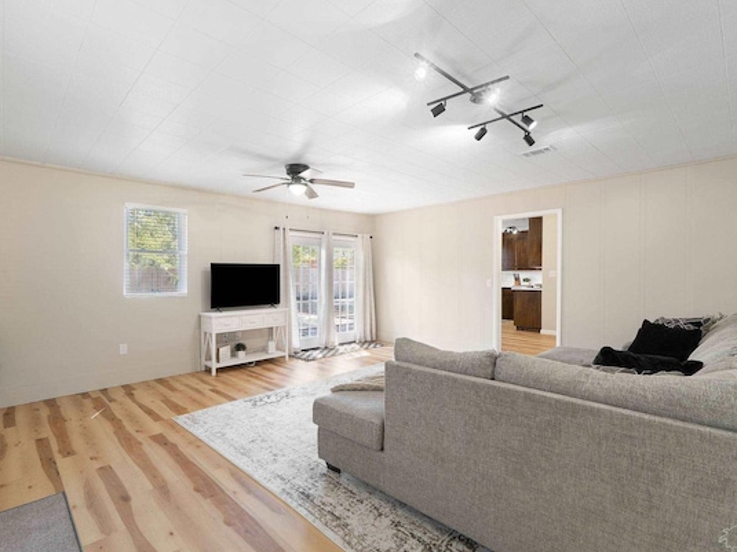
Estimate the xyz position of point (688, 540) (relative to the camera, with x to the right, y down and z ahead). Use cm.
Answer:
(105, 87, 128)

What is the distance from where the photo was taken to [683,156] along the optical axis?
401cm

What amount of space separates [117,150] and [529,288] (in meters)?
8.03

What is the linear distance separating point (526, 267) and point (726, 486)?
27.5ft

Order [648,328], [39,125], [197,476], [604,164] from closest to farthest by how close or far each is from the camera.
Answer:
[197,476]
[39,125]
[648,328]
[604,164]

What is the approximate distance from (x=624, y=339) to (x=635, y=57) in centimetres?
360

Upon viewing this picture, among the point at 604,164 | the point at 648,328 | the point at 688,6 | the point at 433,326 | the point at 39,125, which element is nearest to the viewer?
the point at 688,6

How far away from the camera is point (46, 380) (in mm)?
3970

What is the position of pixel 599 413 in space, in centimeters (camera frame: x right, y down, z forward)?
(87, 52, 146)

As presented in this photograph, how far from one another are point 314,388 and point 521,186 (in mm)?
3806

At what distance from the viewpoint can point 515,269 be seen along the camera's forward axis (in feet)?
30.9

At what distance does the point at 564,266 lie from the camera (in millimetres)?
5155

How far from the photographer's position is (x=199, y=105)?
2.67 meters

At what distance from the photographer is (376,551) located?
1.83 meters

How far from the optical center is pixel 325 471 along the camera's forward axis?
8.37ft

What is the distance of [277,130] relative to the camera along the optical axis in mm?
3138

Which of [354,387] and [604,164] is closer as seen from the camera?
[354,387]

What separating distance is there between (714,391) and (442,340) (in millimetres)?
5202

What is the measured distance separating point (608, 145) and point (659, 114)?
68cm

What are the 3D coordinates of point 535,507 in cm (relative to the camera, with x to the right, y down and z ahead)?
(69, 96, 159)

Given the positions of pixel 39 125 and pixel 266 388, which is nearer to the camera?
pixel 39 125

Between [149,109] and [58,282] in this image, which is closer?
[149,109]

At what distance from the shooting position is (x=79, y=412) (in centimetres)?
359
